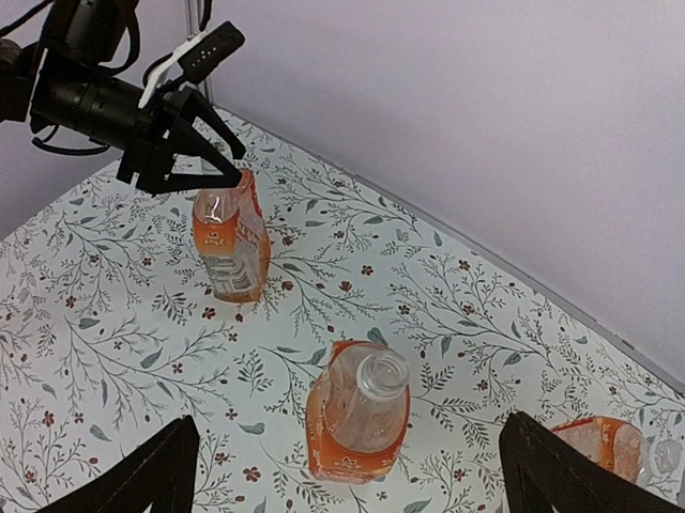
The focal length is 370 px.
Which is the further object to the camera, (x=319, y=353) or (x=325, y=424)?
(x=319, y=353)

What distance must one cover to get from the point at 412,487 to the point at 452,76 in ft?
1.58

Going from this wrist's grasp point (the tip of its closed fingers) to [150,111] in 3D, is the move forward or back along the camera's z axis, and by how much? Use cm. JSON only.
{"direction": "forward", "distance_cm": 15.1}

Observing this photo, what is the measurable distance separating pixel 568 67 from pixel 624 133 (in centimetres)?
9.9

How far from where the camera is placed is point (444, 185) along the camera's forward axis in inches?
20.82

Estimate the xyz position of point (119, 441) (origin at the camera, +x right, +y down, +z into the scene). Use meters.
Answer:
(-0.242, 0.202, 0.305)

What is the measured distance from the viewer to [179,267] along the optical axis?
1.490 ft

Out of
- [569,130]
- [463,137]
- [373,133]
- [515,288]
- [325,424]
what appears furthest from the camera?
[373,133]

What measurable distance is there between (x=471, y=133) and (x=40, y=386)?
2.118ft

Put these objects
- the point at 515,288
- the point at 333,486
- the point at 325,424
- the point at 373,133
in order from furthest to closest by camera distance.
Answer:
the point at 373,133 → the point at 515,288 → the point at 333,486 → the point at 325,424

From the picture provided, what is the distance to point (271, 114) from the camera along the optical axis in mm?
660

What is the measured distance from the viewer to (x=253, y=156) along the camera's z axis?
0.61m

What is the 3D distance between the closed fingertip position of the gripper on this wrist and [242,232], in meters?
0.28

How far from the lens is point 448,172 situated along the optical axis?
0.51 metres

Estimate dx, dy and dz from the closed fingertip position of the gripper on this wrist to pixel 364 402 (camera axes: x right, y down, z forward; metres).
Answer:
(0.011, 0.041, 0.123)

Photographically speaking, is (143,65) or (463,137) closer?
(463,137)

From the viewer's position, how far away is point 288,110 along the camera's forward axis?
0.63 m

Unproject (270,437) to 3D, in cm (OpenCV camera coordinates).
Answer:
(-7.6, 18.9, 33.9)

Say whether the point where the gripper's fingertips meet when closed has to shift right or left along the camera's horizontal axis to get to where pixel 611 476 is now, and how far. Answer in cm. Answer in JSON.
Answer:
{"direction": "right", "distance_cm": 5.5}

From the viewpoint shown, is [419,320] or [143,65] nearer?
[419,320]

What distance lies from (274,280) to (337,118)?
291 mm

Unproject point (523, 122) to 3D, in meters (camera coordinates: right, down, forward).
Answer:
(0.222, -0.164, 0.394)

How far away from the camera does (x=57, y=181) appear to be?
0.53 metres

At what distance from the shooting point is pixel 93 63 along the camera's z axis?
0.22 m

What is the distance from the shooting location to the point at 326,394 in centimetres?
23.8

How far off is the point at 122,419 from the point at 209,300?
18.1 centimetres

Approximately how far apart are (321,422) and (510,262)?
0.42 meters
